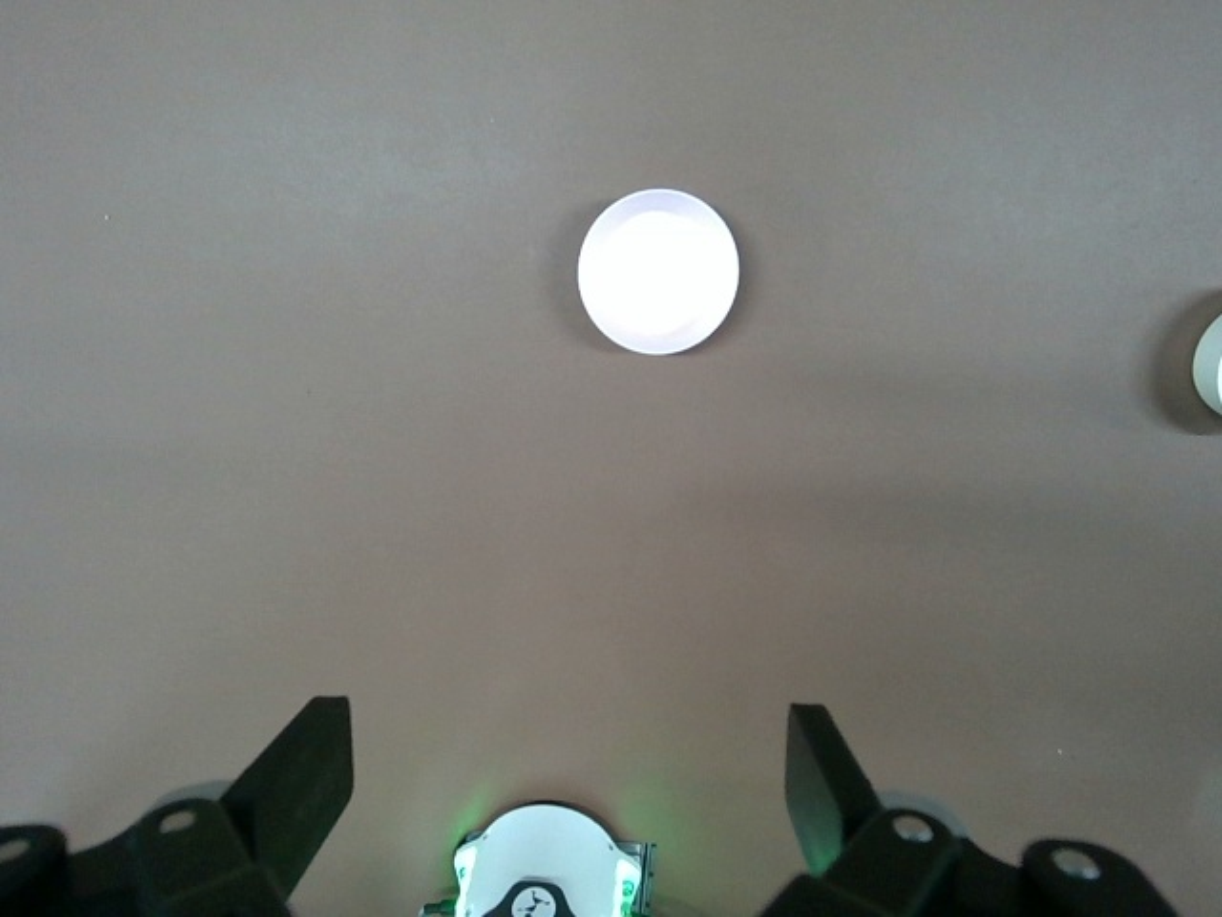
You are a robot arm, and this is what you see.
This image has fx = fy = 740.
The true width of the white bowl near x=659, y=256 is 0.123 meters.
